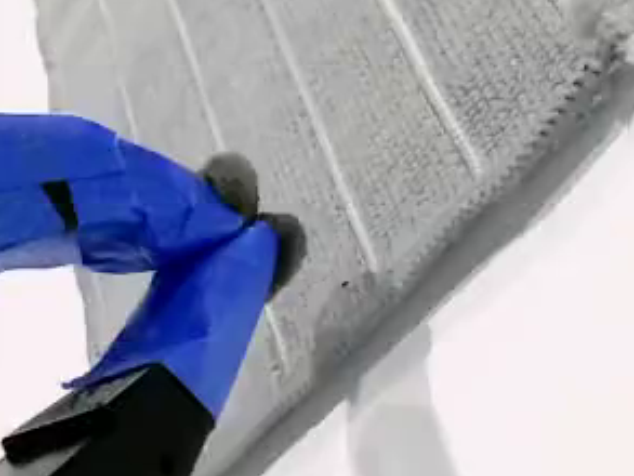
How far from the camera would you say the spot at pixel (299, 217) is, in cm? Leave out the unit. 16.5
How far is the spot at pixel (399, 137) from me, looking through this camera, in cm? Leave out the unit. 15.1
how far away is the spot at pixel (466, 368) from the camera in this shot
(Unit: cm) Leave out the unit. 13.7
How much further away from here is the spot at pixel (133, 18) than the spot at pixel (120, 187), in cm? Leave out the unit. 12.2
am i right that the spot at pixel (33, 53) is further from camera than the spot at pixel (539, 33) yes
